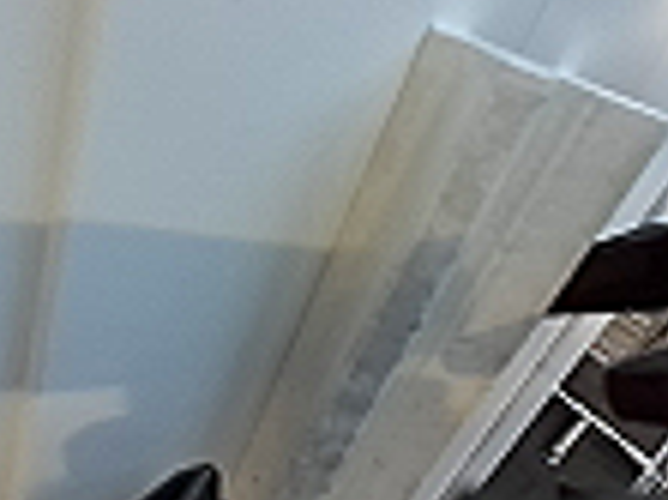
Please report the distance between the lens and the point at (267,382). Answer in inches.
Around 6.1 in.

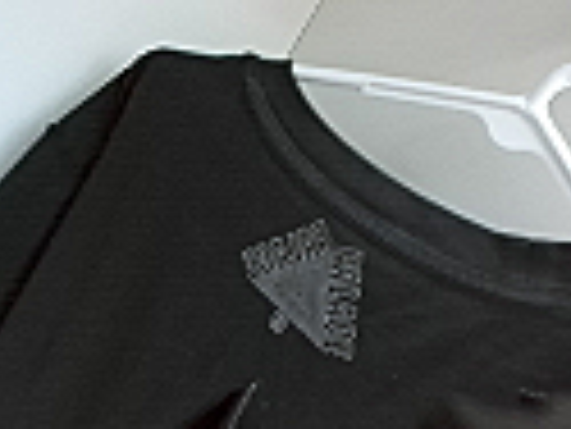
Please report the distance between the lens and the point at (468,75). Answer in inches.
Around 12.9 in.

